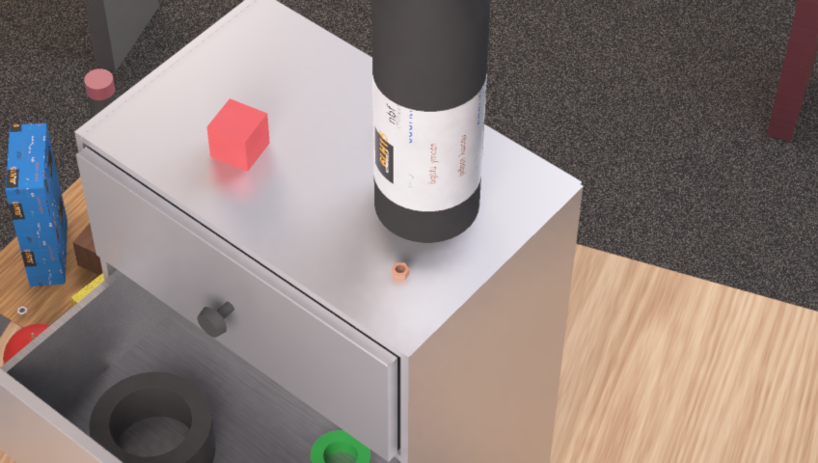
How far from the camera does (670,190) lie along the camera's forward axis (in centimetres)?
321.4

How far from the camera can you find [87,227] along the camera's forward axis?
2019 millimetres

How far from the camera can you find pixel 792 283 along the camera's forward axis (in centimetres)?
308.1

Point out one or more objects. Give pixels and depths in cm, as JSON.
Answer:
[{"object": "nut", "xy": [400, 275], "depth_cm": 144.0}]

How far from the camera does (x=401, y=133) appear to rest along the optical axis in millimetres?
1377

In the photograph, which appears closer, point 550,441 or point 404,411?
point 404,411

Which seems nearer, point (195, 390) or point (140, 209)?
point (140, 209)

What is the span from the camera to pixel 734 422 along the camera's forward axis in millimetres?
1907

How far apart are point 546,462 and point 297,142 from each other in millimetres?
485

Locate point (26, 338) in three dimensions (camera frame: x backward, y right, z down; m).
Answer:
(-1.888, -0.401, 0.112)

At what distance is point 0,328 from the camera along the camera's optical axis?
2644 millimetres

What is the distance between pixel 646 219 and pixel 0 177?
1156 millimetres

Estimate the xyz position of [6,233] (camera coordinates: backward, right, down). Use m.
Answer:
(-3.142, -0.703, 0.004)

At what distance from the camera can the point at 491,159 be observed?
5.016 ft

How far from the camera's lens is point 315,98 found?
1.574 meters

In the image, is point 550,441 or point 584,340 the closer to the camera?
point 550,441

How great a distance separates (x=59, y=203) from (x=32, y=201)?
108 mm

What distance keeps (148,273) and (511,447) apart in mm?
388
